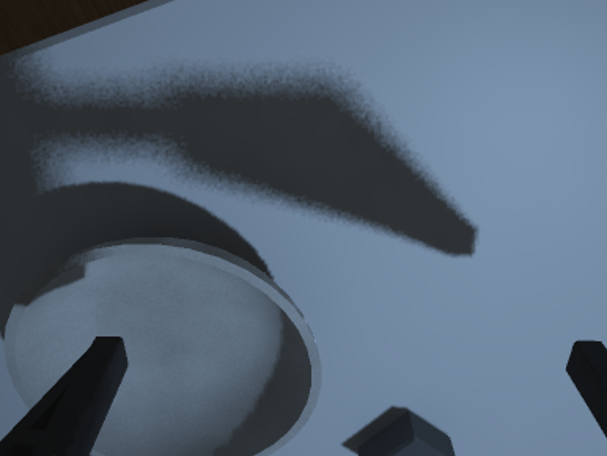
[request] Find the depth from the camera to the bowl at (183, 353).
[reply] 17.6 cm
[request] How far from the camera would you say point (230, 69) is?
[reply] 13.2 cm
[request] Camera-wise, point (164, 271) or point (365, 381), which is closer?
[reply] Point (164, 271)
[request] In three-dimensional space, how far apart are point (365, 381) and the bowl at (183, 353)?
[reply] 6.6 cm
